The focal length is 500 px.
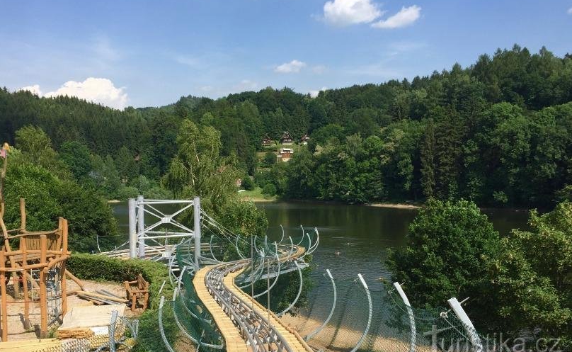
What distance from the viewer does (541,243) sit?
11165mm

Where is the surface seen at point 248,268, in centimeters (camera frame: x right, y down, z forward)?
(-119, 291, 1548)

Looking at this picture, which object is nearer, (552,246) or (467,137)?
(552,246)

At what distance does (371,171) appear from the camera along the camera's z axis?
6719 cm

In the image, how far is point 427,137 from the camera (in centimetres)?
6112

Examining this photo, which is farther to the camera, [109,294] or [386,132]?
[386,132]

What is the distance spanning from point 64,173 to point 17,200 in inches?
638

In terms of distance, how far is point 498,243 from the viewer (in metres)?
14.5

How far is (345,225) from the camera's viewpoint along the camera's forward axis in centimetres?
4459

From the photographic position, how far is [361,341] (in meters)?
8.76

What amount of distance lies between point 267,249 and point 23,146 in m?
33.3

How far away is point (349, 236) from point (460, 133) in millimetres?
30948

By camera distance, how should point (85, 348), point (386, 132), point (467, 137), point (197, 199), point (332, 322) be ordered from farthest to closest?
point (386, 132) > point (467, 137) > point (197, 199) > point (332, 322) > point (85, 348)

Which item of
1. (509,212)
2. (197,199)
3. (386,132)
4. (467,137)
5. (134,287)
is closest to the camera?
(134,287)

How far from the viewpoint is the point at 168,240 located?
2938cm

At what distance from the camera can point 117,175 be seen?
78.4 meters

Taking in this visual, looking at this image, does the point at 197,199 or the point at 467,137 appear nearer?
the point at 197,199

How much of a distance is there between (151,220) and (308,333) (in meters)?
39.1

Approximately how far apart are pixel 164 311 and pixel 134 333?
127 centimetres

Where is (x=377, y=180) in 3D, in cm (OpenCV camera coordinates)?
(1193, 57, 6518)

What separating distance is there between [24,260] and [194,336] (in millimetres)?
4788

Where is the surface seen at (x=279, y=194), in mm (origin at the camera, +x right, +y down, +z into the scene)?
(-1053, 2832, 75903)

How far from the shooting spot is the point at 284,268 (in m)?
16.4
